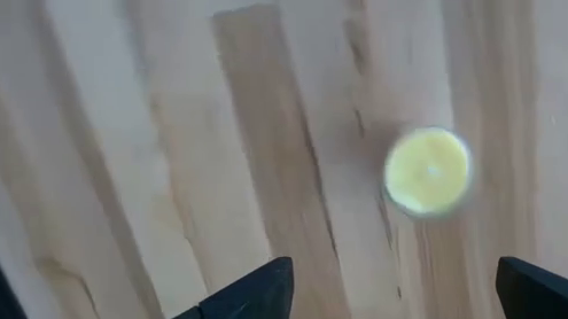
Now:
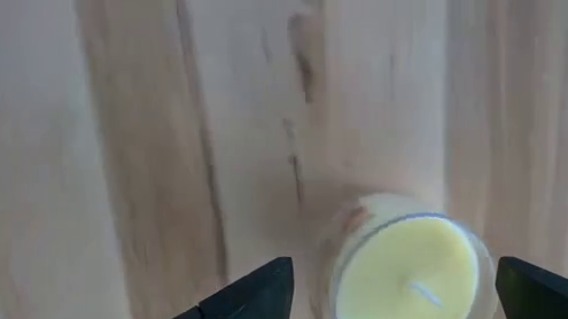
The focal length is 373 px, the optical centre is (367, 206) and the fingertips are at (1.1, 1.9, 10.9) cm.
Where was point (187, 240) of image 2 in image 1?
[294, 172]
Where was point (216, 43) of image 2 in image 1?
[301, 44]
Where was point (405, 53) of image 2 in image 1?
[418, 36]
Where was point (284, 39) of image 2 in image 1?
[342, 36]
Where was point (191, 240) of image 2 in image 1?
[296, 172]
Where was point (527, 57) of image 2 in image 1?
[494, 30]
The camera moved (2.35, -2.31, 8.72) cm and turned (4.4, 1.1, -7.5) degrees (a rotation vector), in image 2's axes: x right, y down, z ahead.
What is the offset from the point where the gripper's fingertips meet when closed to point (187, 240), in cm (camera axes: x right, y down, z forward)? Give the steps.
Same point in image 1: (294, 172)
Lens distortion: small
Corrected for the turn = (294, 172) rotated by (-4.4, -1.1, 7.5) degrees = (290, 191)
Parallax in x = 290 - 187 = 103 px
Pixels from centre = 290 - 367 = -77 px
Depth = (focal length * move right - pixels from centre * move ahead) / parallax = (373 * 2.35 - (-77) * 8.72) / 103 = (876.55 - (-671.44)) / 103 = 1547.99 / 103 = 15.0 cm
Right of the camera = (x - centre x) * depth / focal length = (187 - 367) * 15.0 / 373 = -7.2 cm
Down from the camera = (y - centre y) * depth / focal length = (240 - 206) * 15.0 / 373 = 1.4 cm
From the fingertips = (right, down, depth) - fingertips = (-7.2, 1.4, 15.0) - (1.1, 1.9, 10.9) = (-8.3, -0.5, 4.1) cm
Between the fingers? no
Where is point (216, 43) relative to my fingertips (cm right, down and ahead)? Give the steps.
Same point in image 1: (301, 44)
Lens distortion: small
Corrected for the turn = (301, 44) rotated by (-4.4, -1.1, 7.5) degrees = (315, 69)
Parallax in x = 315 - 216 = 99 px
Pixels from centre = 315 - 367 = -52 px
Depth = (focal length * move right - pixels from centre * move ahead) / parallax = (373 * 2.35 - (-52) * 8.72) / 99 = (876.55 - (-453.44)) / 99 = 1329.99 / 99 = 13.4 cm
Right of the camera = (x - centre x) * depth / focal length = (216 - 367) * 13.4 / 373 = -5.4 cm
Down from the camera = (y - centre y) * depth / focal length = (43 - 206) * 13.4 / 373 = -5.9 cm
From the fingertips = (right, down, depth) - fingertips = (-5.4, -5.9, 13.4) - (1.1, 1.9, 10.9) = (-6.5, -7.8, 2.5) cm
Between the fingers? no
